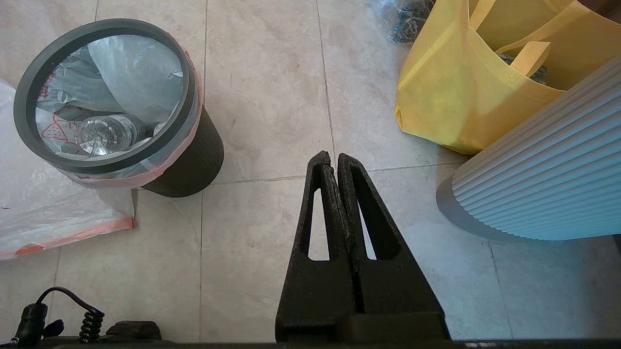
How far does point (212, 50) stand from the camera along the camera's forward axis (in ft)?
2.653

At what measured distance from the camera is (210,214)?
687 millimetres

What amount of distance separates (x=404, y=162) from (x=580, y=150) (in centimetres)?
40.0

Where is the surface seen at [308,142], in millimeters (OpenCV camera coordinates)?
(-5, -78, 738)

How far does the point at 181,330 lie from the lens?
61.5 cm

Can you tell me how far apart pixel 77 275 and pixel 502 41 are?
924 mm

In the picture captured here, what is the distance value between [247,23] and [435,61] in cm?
51.2

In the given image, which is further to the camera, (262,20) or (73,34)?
(262,20)

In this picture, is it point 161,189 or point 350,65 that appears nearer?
point 161,189

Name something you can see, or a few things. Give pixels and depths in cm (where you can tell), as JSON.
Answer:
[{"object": "new clear bag", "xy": [39, 214]}, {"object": "dark grey hoop", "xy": [29, 82]}, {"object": "yellow shopping bag", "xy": [446, 92], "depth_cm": 59.3}, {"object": "small round black bin", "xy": [189, 160], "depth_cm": 56.2}]

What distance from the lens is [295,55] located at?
0.802 m

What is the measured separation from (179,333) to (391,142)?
606 millimetres

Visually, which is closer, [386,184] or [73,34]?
[73,34]

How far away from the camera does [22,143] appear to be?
0.598m

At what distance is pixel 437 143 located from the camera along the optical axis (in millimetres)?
661

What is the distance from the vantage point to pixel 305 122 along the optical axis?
752 millimetres

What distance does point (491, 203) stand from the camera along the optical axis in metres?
0.507

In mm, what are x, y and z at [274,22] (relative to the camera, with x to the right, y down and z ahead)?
(-96, -412, 833)
